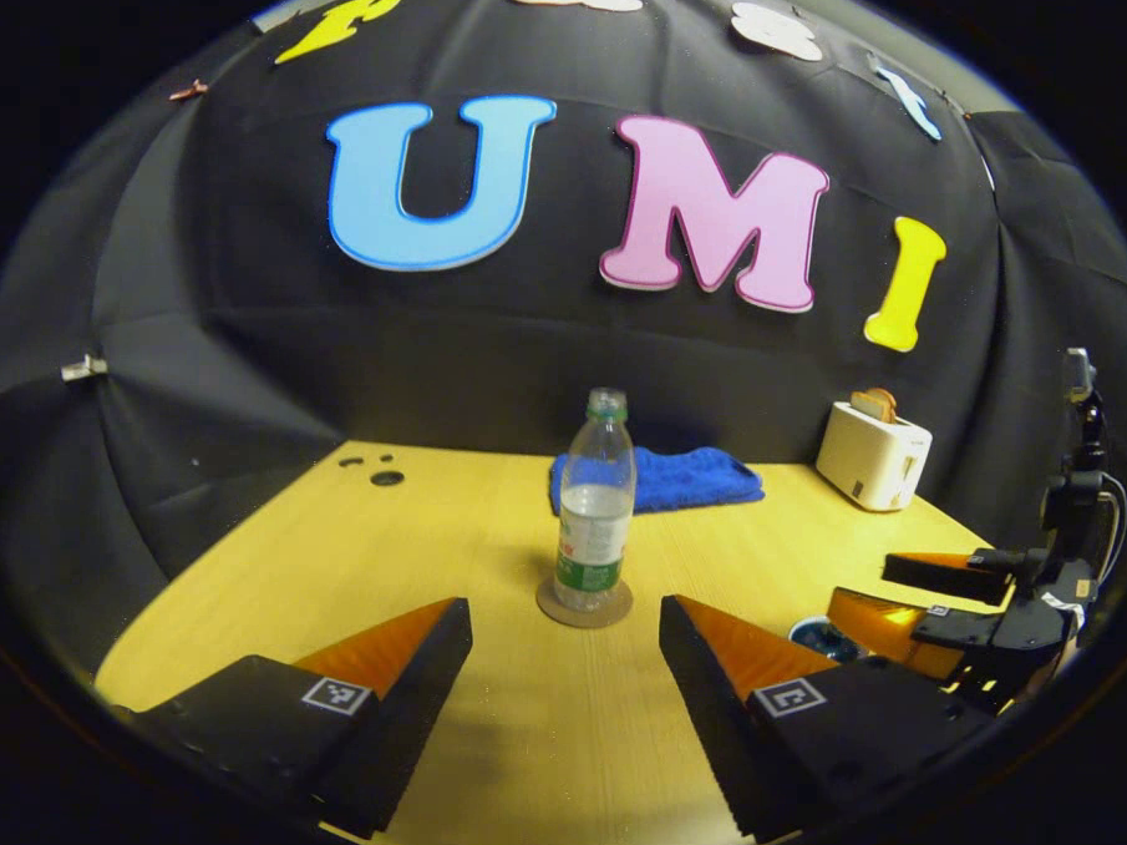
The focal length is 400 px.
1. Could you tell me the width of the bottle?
Around 27 millimeters
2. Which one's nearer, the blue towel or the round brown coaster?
The round brown coaster
